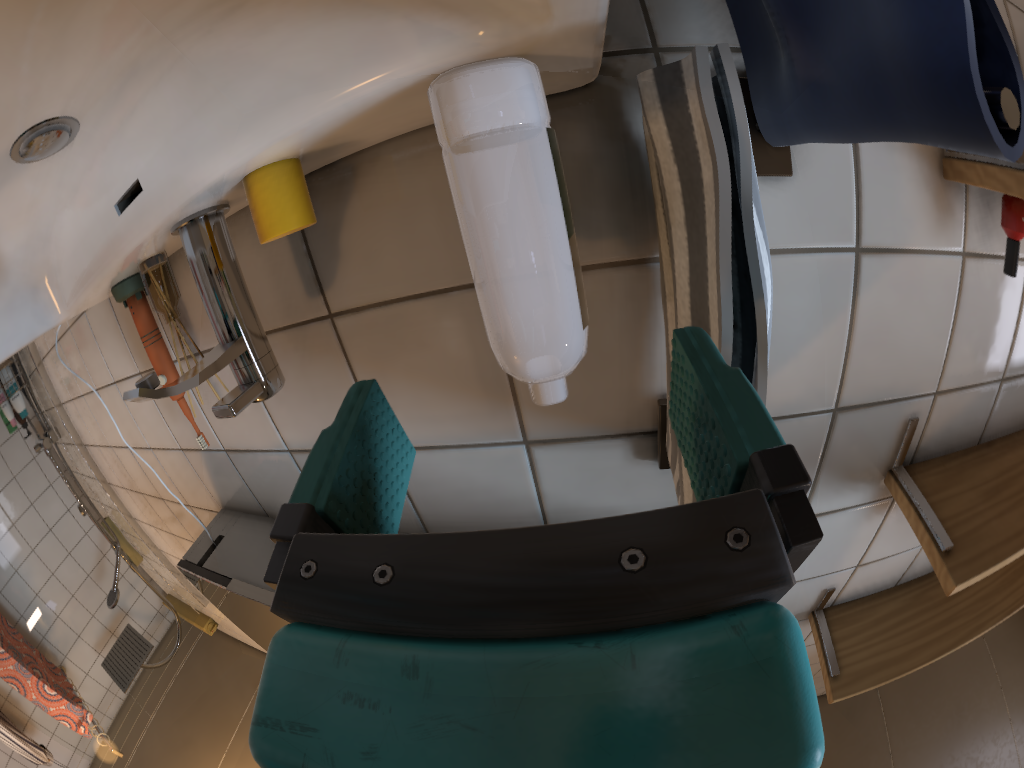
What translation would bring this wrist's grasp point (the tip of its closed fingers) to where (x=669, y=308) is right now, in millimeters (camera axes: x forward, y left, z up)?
(84, -85, 48)

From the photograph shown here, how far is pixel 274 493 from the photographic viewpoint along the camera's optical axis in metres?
0.494

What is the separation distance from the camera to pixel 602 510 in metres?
0.389

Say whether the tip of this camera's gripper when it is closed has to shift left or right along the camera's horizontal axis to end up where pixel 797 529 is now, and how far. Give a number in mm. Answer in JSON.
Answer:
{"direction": "right", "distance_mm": 47}

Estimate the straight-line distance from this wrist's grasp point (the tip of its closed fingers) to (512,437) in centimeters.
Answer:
23.3

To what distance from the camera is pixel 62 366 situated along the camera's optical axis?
0.532m

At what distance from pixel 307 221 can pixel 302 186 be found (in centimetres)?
2.4

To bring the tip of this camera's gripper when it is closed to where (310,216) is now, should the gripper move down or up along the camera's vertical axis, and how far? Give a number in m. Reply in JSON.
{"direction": "up", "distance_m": 0.111}

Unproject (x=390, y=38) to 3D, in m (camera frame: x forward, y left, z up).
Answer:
(0.115, 0.050, 0.142)

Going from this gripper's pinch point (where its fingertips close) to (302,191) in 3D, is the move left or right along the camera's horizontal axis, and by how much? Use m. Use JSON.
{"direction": "left", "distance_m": 0.137}

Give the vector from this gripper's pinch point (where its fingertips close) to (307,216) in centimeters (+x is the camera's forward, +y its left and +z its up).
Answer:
(8.1, 13.4, 11.0)

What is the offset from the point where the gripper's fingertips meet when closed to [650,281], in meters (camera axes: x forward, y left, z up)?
(0.137, -0.094, 0.078)

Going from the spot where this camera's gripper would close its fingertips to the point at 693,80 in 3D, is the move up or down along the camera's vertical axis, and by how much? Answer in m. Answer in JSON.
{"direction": "up", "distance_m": 0.110}

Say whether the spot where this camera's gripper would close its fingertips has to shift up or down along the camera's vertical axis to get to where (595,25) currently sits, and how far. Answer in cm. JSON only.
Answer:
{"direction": "up", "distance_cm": 13.6}

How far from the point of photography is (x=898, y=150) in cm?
16.5

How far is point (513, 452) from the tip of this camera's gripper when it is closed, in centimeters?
24.4

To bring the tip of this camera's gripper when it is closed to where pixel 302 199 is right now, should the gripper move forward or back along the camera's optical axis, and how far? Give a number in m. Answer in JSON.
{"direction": "forward", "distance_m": 0.076}

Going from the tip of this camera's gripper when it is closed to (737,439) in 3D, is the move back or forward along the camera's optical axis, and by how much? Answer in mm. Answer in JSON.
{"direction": "back", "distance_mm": 55}
